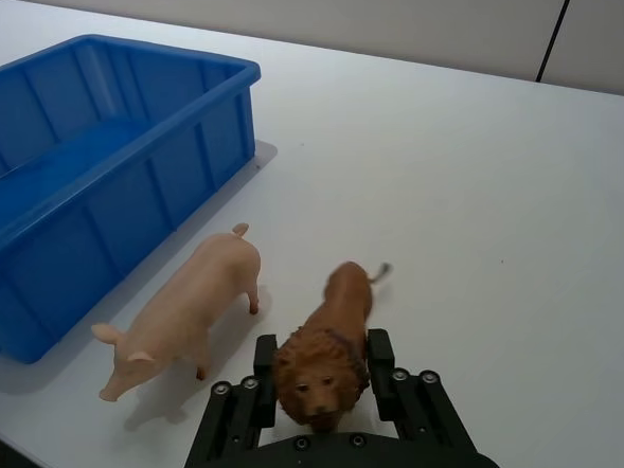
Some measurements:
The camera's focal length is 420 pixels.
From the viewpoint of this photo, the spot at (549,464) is 17.0 cm away.
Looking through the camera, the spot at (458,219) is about 28.2 cm away.
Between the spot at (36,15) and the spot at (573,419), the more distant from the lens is the spot at (36,15).
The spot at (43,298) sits 19.6 cm from the camera.
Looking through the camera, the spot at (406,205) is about 29.4 cm away.
